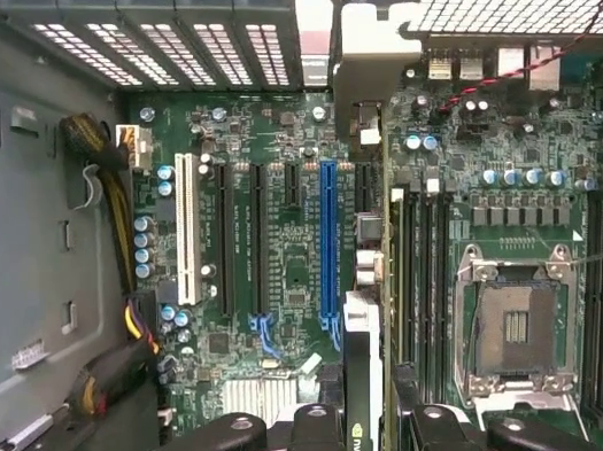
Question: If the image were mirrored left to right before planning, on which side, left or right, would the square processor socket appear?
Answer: Left

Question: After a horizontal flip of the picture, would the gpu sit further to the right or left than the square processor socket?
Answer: Right

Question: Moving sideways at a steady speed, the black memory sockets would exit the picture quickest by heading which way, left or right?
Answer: Right

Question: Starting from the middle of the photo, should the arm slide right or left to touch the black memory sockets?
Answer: Right

